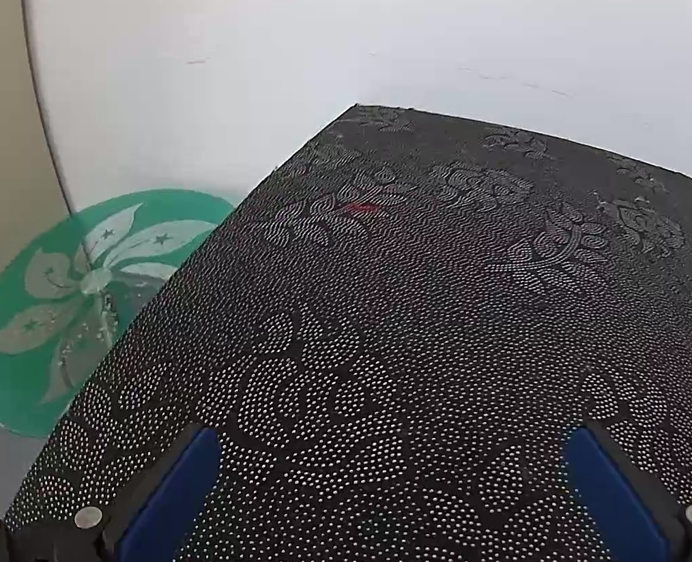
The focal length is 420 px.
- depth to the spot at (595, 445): 91 millimeters.
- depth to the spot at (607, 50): 361 millimeters.
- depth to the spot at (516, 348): 174 millimeters.
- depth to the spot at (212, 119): 553 millimeters.
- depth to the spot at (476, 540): 111 millimeters.
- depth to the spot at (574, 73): 393 millimeters.
